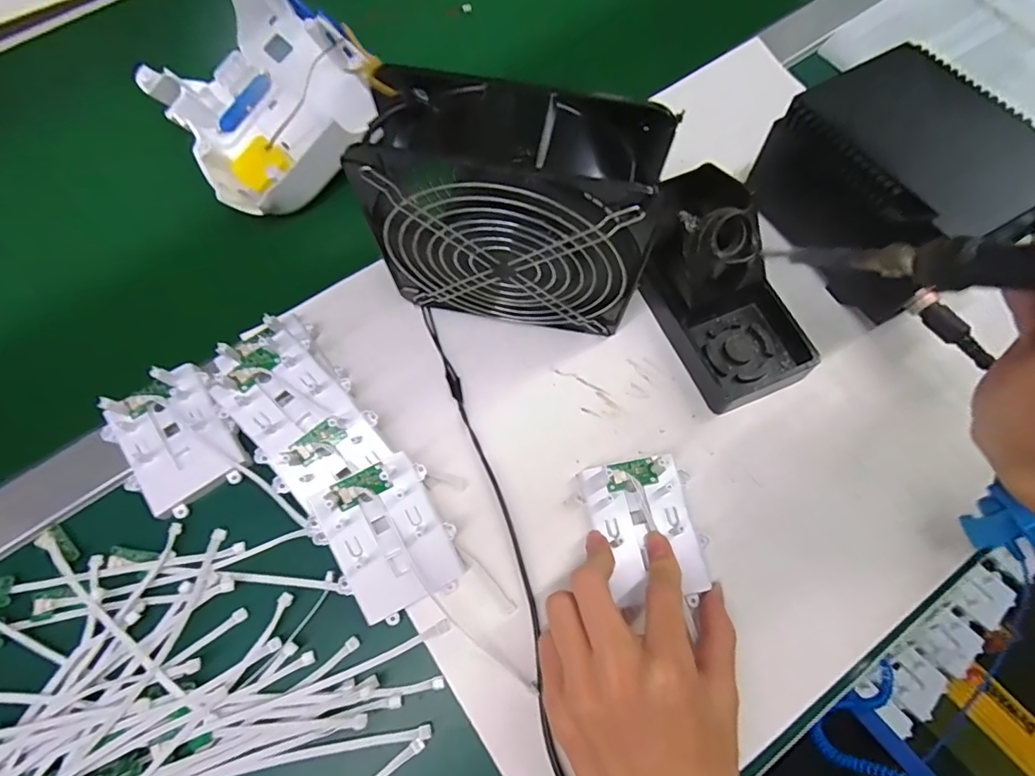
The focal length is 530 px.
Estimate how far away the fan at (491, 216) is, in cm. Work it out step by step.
Endpoints: (342, 169), (654, 220)
Real size ~ 18.2 cm
Apparent size = sqrt((654 - 342)**2 + (220 - 169)**2) = 316 px
Depth = focal length * real size / apparent size = 530 * 18.2 / 316 = 30.5 cm
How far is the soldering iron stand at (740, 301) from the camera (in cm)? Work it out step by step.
Endpoints: (665, 180), (759, 398)
Real size ~ 15.0 cm
Apparent size = sqrt((759 - 665)**2 + (398 - 180)**2) = 237 px
Depth = focal length * real size / apparent size = 530 * 15.0 / 237 = 33.5 cm
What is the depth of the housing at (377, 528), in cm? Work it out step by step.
Endpoints: (353, 473), (418, 601)
Real size ~ 8.2 cm
Apparent size = sqrt((418 - 353)**2 + (601 - 473)**2) = 144 px
Depth = focal length * real size / apparent size = 530 * 8.2 / 144 = 30.2 cm
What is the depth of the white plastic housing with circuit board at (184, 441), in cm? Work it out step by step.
Endpoints: (153, 368), (216, 487)
Real size ~ 8.3 cm
Apparent size = sqrt((216 - 153)**2 + (487 - 368)**2) = 135 px
Depth = focal length * real size / apparent size = 530 * 8.3 / 135 = 32.6 cm
